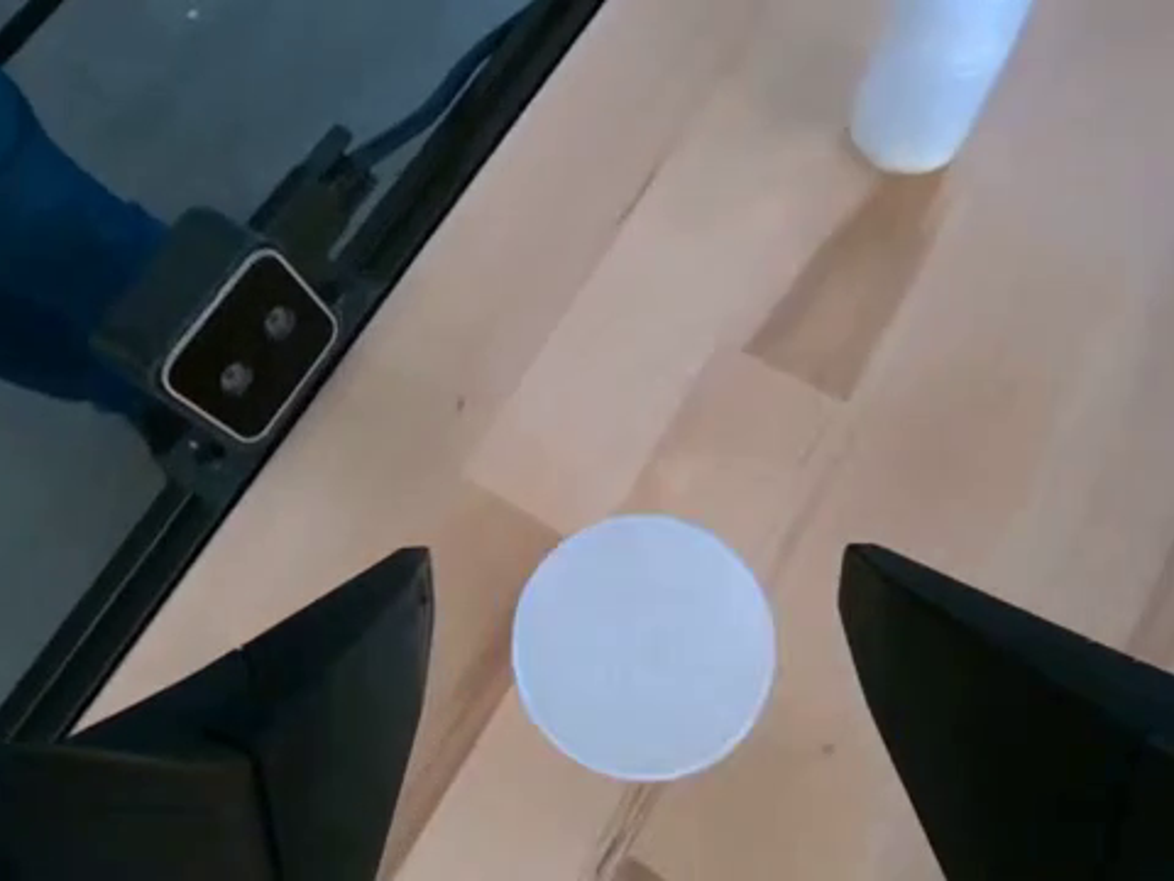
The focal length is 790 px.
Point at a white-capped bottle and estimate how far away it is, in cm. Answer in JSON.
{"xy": [945, 45], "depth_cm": 19.2}
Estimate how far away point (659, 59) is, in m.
0.259
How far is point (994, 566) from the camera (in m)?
0.194
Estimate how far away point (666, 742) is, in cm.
13.0
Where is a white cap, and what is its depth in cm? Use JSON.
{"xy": [642, 620], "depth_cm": 13.6}
